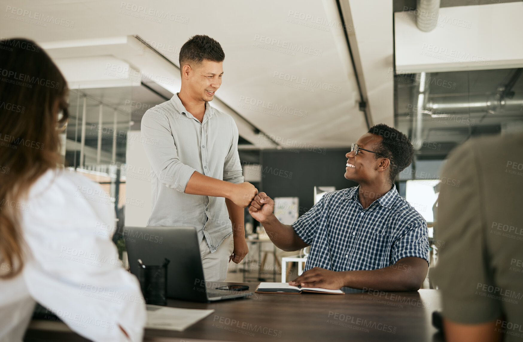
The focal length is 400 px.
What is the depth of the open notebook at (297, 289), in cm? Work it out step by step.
Edges: (256, 288), (340, 289)
Real size ≈ 32.2 cm
Size in the image = sqrt((340 - 256)^2 + (289 - 288)^2) = 84 px
Distance from the camera = focal length * real size / size in the image = 400 * 32.2 / 84 = 153.3 cm
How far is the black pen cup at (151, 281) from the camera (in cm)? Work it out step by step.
Edges: (164, 258), (164, 305)
Real size ≈ 14.9 cm
Size in the image = 305 - 258 = 47 px
Distance from the camera = focal length * real size / size in the image = 400 * 14.9 / 47 = 126.8 cm
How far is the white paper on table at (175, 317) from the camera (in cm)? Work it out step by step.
Edges: (146, 306), (213, 311)
Real size ≈ 18.0 cm
Size in the image = sqrt((213 - 146)^2 + (311 - 306)^2) = 67 px
Distance from the camera = focal length * real size / size in the image = 400 * 18.0 / 67 = 107.5 cm
